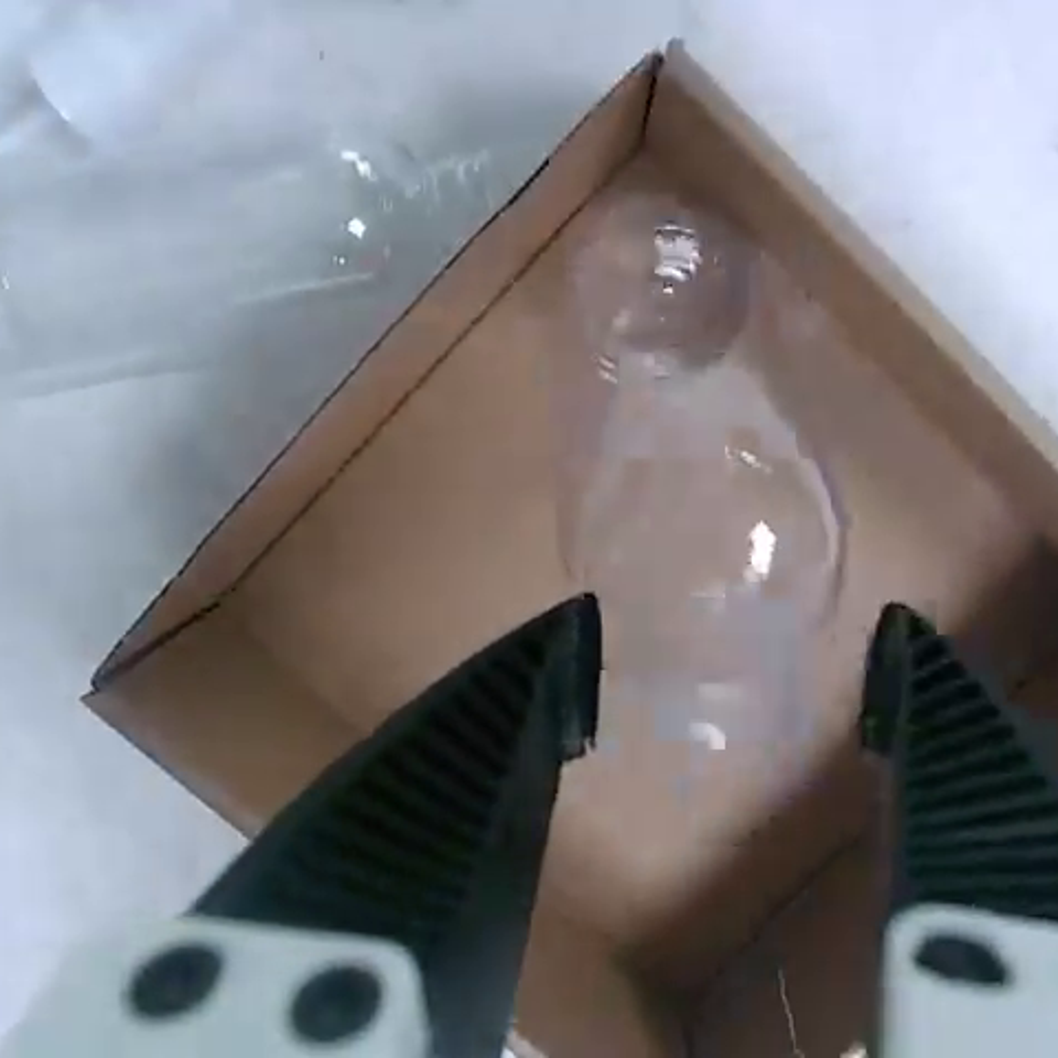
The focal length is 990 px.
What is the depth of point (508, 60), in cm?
21.4
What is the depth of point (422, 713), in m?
0.11
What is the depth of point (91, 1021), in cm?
6.8
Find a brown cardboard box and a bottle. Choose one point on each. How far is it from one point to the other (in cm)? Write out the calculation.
Brown cardboard box: at (393, 545), depth ≈ 22.7 cm
Bottle: at (702, 519), depth ≈ 22.9 cm
Difference in the image plane ≈ 7.1 cm
Depth difference = 22.9 - 22.7 = 0.2 cm
Straight-line distance = sqrt(difference in the image plane^2 + depth difference^2) = sqrt(7.1^2 + 0.2^2) = 7.1 cm
